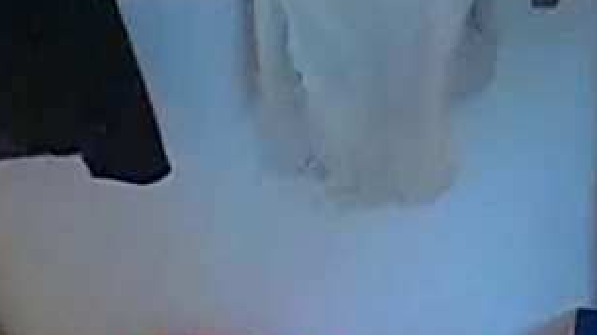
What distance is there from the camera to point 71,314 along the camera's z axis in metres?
1.174

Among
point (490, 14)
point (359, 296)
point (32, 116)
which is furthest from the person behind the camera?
point (359, 296)

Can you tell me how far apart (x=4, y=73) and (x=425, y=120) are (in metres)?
0.307

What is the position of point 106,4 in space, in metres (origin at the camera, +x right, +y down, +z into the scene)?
(-0.135, -0.114, 0.852)

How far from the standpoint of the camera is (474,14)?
79.1 centimetres

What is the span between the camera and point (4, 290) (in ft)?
3.813

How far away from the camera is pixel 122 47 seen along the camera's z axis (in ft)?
2.878

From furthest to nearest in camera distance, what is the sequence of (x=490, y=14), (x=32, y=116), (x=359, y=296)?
(x=359, y=296) → (x=32, y=116) → (x=490, y=14)

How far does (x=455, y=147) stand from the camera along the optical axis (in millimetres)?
855

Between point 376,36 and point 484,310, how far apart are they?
380mm

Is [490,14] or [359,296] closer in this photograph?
[490,14]

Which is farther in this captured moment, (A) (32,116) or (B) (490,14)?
(A) (32,116)

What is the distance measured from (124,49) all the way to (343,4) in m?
0.186

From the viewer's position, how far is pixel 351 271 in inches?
40.96

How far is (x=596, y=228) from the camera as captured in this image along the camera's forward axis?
3.111ft

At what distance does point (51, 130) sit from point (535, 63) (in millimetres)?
365

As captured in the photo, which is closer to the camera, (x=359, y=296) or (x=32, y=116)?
(x=32, y=116)

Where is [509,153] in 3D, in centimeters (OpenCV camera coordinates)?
(15.0, -1.0, 86.2)

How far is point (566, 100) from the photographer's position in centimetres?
82.8

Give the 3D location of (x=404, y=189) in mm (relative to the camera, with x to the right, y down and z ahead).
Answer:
(77, 16, 890)

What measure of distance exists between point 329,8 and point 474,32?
0.099 m

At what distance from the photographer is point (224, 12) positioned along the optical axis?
0.816 meters

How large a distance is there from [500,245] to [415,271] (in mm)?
81
